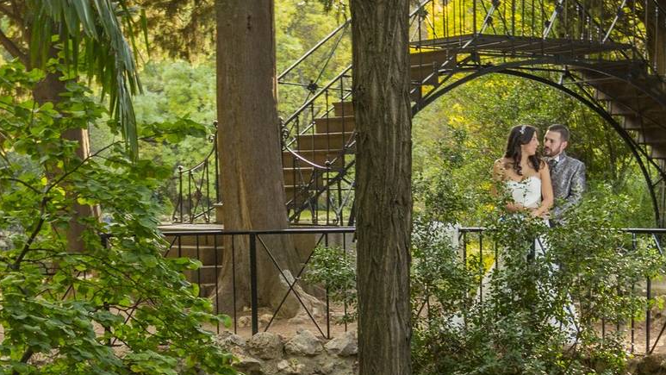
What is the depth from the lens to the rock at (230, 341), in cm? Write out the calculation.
Edge pixels: (217, 335), (244, 347)
True size parallel to the image plane ≈ 25.4 cm
Size in the image = √((244 - 217)² + (347 - 335)²) = 30 px
Focal length ≈ 1040 px
Depth = focal length × true size / size in the image = 1040 × 25.4 / 30 = 880.5 cm
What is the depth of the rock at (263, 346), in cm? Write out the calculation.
Edge pixels: (248, 343), (283, 343)
True size parallel to the image plane ≈ 31.2 cm
Size in the image = 283 - 248 = 35 px
Depth = focal length × true size / size in the image = 1040 × 31.2 / 35 = 927.1 cm
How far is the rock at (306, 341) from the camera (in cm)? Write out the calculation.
Edge pixels: (284, 345), (322, 345)
True size parallel to the image plane ≈ 33.9 cm
Size in the image = 322 - 284 = 38 px
Depth = focal length × true size / size in the image = 1040 × 33.9 / 38 = 927.8 cm
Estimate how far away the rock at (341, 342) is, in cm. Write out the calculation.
Edge pixels: (324, 346), (357, 346)
True size parallel to the image plane ≈ 29.4 cm
Size in the image = 357 - 324 = 33 px
Depth = focal length × true size / size in the image = 1040 × 29.4 / 33 = 926.5 cm
